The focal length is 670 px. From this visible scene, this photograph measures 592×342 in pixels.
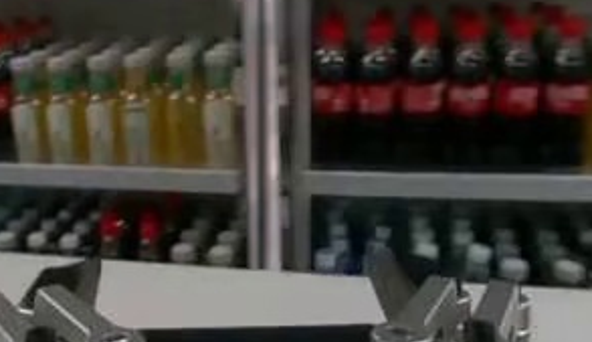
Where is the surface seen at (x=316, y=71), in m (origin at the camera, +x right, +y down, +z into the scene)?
(0.029, -0.160, 1.085)

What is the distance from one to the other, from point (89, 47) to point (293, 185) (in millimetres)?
505

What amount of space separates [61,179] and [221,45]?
371mm

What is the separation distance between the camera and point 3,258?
62.9 centimetres

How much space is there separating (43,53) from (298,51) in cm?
49.3

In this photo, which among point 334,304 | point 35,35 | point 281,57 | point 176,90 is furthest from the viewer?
point 35,35

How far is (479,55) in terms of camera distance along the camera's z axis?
1.058 m

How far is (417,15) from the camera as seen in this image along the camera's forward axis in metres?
1.214

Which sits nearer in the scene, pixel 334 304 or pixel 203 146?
pixel 334 304

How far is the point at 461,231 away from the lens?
47.66 inches

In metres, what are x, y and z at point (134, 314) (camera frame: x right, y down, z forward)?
(-0.130, 0.114, 0.534)

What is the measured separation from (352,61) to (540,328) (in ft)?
2.173

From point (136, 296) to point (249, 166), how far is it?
47.5 centimetres

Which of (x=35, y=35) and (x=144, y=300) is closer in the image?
(x=144, y=300)

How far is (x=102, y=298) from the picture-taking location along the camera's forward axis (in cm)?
55.9

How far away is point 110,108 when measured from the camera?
45.19 inches

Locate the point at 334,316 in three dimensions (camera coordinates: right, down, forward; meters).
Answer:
(0.028, 0.112, 0.535)

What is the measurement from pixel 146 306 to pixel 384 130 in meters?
0.647

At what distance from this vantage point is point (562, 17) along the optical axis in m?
1.125

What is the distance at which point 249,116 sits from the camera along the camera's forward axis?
99.9 cm

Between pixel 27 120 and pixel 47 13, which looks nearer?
pixel 27 120

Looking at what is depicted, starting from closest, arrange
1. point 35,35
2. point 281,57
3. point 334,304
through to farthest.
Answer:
point 334,304
point 281,57
point 35,35

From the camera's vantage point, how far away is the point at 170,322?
0.525m
